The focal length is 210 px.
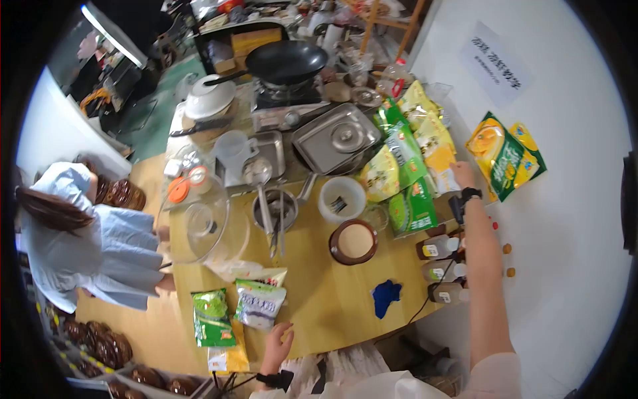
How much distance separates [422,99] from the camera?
606 mm

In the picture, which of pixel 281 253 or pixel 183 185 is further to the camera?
pixel 183 185

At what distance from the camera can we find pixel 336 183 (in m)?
0.626

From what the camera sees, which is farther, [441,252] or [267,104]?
[267,104]

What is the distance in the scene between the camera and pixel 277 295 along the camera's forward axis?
1.720 feet

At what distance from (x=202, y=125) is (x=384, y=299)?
93.8 cm

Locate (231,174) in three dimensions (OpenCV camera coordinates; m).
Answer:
(-0.321, -0.099, 0.634)

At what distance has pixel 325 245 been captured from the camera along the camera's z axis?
2.226ft

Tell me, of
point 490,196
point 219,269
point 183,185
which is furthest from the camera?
point 183,185

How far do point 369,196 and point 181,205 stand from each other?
678 millimetres

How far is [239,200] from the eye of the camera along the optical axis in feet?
2.136

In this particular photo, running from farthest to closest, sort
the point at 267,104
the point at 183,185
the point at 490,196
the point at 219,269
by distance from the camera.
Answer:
the point at 267,104 > the point at 183,185 > the point at 490,196 > the point at 219,269

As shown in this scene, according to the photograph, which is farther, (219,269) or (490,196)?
(490,196)

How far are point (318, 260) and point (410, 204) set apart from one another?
34.6 centimetres

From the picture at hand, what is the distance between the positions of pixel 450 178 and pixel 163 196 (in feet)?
3.281

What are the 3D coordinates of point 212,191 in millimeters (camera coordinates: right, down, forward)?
(-394, -43, 625)

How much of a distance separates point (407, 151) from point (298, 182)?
38.0 centimetres

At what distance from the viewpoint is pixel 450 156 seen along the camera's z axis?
52.4 centimetres

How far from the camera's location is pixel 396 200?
0.659 m

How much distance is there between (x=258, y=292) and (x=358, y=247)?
0.314 metres

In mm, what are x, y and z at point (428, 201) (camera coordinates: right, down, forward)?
(301, -6, 551)

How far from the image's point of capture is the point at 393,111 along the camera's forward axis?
66.0 cm

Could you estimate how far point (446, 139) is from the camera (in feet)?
1.759
